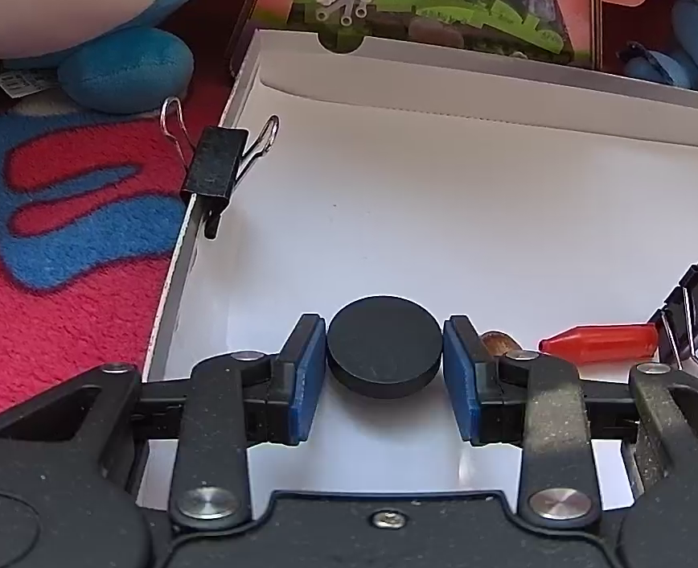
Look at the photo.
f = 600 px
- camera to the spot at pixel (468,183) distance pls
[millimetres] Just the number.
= 239
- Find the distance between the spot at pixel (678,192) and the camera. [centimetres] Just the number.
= 25.1
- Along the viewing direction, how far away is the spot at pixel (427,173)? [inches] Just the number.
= 9.4
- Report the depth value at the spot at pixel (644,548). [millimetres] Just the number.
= 53
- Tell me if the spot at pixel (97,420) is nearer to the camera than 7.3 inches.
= yep
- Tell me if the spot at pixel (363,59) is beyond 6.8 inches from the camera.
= yep
